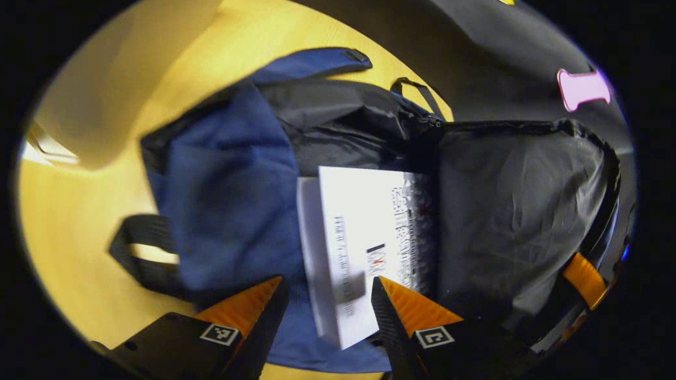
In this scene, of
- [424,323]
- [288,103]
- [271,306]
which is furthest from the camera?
[288,103]

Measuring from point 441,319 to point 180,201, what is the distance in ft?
0.530

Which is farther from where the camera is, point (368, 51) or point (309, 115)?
point (368, 51)

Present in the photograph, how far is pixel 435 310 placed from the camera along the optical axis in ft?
0.279

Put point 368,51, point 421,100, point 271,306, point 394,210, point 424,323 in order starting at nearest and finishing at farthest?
1. point 424,323
2. point 271,306
3. point 394,210
4. point 368,51
5. point 421,100

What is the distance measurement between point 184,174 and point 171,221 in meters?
0.033

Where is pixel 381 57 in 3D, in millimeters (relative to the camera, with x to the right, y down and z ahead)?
(77, -272, 292)

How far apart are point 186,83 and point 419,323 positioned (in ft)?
0.839

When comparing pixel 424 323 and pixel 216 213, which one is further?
pixel 216 213

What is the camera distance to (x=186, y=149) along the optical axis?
10.1cm

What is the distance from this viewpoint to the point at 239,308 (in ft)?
0.273

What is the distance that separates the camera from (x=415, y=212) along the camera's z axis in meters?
0.183

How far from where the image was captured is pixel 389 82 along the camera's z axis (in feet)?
0.953

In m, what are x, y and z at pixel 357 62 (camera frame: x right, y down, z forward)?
(0.028, -0.207, 0.241)

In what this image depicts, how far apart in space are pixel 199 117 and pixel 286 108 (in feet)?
0.202

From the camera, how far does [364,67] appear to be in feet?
0.824

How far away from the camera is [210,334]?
50 millimetres

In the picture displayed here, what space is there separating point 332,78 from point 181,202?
0.722 feet

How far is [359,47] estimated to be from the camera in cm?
26.4

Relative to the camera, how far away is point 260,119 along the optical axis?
118 mm

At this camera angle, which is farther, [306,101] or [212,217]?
[306,101]

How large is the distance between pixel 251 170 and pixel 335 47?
10.06 inches

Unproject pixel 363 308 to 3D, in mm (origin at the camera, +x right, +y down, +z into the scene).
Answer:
(20, 107, 139)
